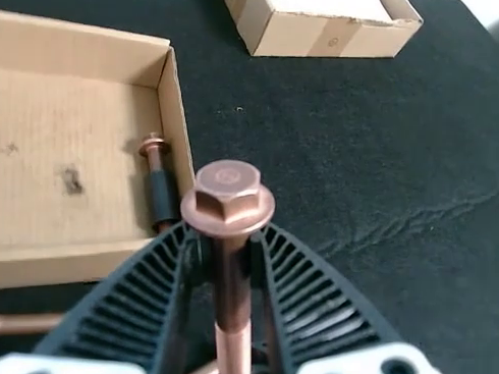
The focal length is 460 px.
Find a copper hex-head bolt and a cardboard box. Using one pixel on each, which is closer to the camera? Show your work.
Copper hex-head bolt: pixel (228, 206), depth ≈ 10.6 cm
Cardboard box: pixel (56, 97), depth ≈ 33.2 cm
Compare the depths: 10.6 < 33.2
Closer: copper hex-head bolt
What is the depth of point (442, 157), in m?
0.443
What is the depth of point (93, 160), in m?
0.315
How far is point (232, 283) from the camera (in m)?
0.121
